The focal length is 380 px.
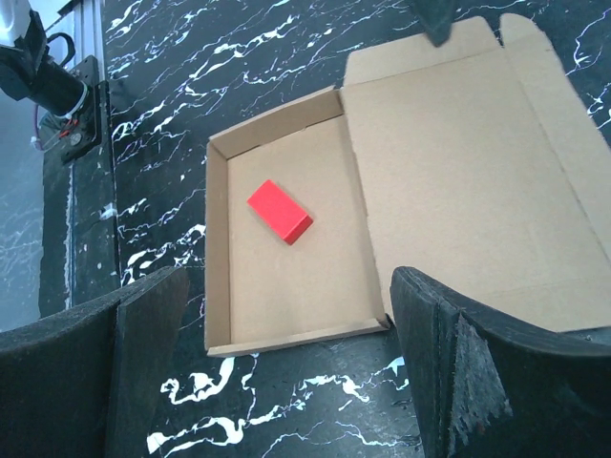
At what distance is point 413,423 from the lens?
0.767 ft

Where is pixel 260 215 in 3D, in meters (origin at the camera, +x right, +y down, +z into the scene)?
(-0.039, -0.015, 0.322)

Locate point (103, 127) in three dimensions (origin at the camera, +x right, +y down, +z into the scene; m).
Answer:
(-0.282, -0.147, 0.519)

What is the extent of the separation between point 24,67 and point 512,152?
54.1 centimetres

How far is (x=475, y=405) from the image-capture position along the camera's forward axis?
0.267 ft

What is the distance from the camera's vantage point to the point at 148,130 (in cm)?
46.6

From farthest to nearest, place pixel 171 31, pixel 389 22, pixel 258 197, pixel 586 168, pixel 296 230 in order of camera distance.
1. pixel 171 31
2. pixel 389 22
3. pixel 258 197
4. pixel 296 230
5. pixel 586 168

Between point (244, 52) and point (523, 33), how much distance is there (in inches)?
11.39

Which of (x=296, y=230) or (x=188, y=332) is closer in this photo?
(x=296, y=230)

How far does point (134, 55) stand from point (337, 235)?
0.457 meters

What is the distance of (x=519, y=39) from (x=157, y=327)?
32.8 centimetres

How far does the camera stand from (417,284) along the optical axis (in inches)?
4.82

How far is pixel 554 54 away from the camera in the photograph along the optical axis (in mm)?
277

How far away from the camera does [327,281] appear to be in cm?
29.0

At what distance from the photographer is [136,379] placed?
105 mm

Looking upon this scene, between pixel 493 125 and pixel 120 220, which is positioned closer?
pixel 493 125

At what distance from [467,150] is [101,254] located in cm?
39.0

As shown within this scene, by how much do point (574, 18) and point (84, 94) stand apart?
1.914ft

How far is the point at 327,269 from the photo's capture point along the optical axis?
0.963 feet

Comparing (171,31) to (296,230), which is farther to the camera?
(171,31)

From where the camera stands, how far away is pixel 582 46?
273 millimetres

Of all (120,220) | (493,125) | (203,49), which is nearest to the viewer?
(493,125)

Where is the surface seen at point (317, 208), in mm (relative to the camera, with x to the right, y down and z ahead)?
(9, -20, 317)
